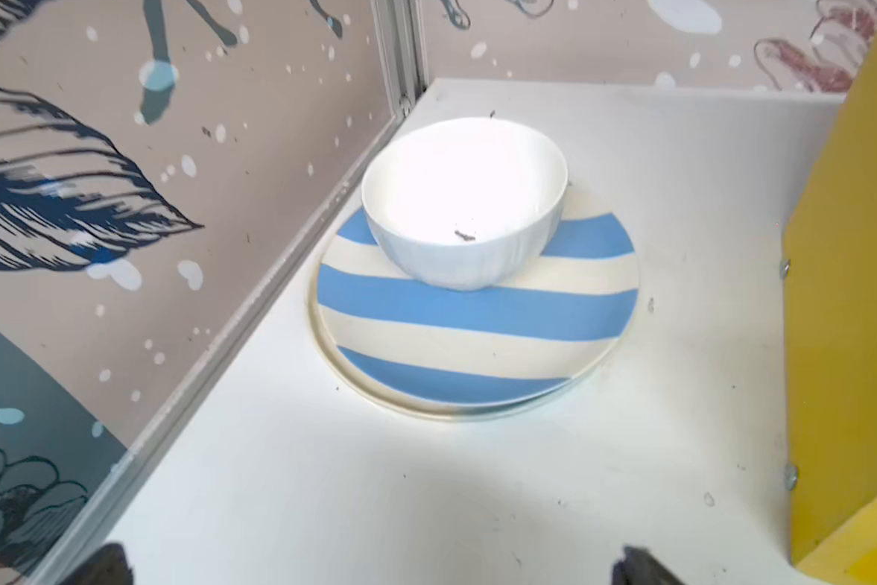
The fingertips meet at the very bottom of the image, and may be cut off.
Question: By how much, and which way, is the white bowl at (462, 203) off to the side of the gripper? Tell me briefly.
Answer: Best guess: 5.9 cm right.

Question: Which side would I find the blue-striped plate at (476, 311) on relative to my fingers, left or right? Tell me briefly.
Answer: From what I can see, right.

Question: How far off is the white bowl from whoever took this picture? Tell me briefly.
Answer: Looks like 34.7 cm.

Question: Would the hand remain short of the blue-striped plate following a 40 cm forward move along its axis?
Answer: no

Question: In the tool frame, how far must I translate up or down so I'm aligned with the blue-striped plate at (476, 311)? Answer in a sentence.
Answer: It's 6.6 cm down.

